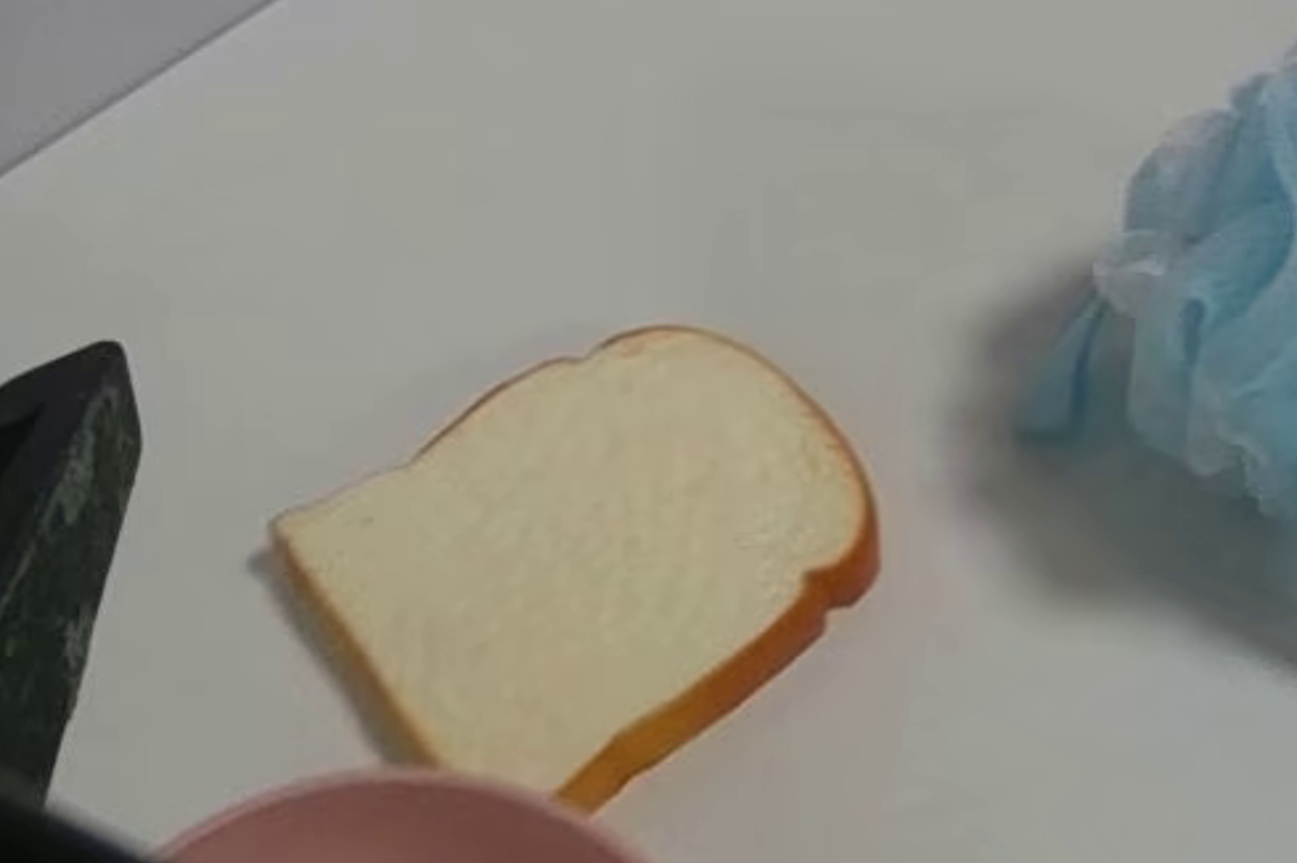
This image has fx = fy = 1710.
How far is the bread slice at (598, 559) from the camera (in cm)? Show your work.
True size ~ 13.4 cm
Edge pixels: (374, 702), (824, 417)
Size in pixels = sqrt((824 - 374)**2 + (702 - 417)**2) = 533 px
Distance = focal length * true size / size in pixels = 1710 * 13.4 / 533 = 43.0 cm
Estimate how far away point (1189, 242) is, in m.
0.385
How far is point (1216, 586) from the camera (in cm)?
42.4
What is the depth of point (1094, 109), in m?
0.518
